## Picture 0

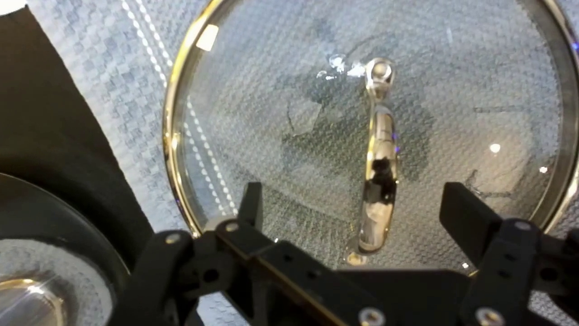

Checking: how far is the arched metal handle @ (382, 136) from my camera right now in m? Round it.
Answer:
About 0.15 m from the camera.
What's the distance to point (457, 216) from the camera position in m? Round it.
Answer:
The camera is 0.15 m from point (457, 216).
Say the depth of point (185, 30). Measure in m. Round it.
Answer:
The camera is 0.20 m from point (185, 30).
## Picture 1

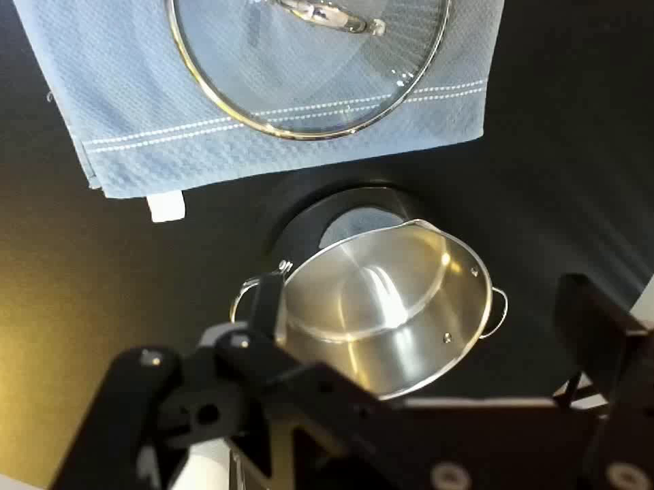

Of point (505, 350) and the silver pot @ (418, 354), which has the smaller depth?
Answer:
The silver pot @ (418, 354), I think.
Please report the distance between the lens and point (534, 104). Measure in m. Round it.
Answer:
That's 0.55 m.
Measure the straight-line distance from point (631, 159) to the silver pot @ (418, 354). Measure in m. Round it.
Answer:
It comes to 0.36 m.
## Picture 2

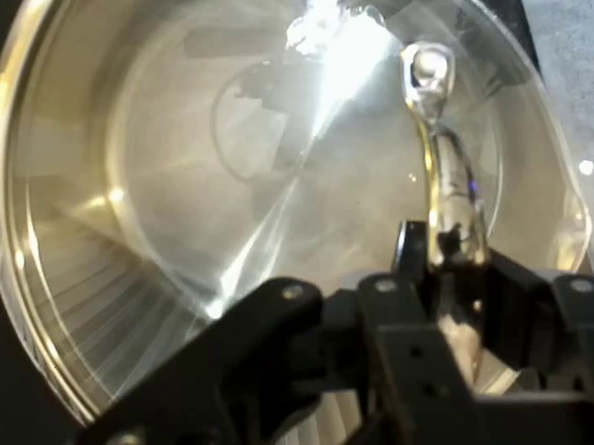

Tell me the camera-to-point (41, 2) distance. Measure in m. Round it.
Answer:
The depth is 0.17 m.
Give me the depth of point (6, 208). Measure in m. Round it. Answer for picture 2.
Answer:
It's roughly 0.19 m from the lens.
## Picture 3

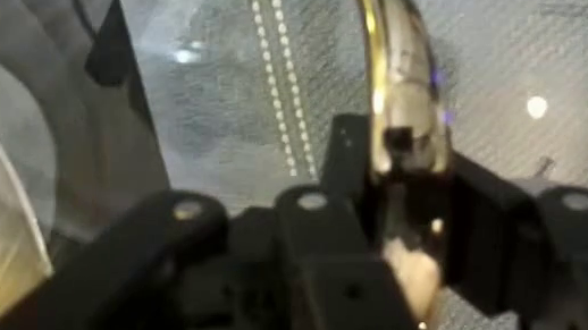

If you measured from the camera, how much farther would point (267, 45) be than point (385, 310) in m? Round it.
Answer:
Point (267, 45) is 0.26 m farther back.
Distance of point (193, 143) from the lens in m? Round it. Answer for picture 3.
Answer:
That's 0.37 m.
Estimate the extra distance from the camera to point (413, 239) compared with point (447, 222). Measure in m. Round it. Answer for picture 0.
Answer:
By about 0.07 m.
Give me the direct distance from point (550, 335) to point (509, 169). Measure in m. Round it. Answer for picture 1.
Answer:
Just about 0.33 m.
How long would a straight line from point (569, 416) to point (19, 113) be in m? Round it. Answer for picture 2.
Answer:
About 0.16 m.
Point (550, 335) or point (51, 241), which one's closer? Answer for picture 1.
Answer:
Point (51, 241) is nearer the lens.
